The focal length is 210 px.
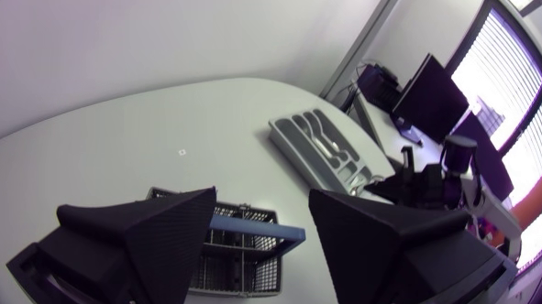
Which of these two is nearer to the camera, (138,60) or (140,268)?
(140,268)

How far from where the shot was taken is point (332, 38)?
1.036 metres

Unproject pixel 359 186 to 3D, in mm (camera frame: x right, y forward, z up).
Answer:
(309, 679, -123)

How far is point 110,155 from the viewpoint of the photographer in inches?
15.27

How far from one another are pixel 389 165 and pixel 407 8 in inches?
68.93

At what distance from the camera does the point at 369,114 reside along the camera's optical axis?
1.165m

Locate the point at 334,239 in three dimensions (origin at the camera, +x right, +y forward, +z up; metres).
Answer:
(0.027, 0.080, -0.037)

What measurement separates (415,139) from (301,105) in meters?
1.054

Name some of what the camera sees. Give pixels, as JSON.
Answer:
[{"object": "organizer", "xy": [294, 138]}]

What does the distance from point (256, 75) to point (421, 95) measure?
3.287ft

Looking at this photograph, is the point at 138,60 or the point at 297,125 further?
the point at 297,125

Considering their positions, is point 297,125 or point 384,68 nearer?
point 297,125

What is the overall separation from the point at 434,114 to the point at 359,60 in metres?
0.759

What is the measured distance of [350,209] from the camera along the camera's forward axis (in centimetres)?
6.9

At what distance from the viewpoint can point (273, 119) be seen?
2.047 ft

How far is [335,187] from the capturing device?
0.611 metres

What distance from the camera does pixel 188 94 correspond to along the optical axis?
0.625 m

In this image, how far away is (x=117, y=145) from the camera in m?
0.412
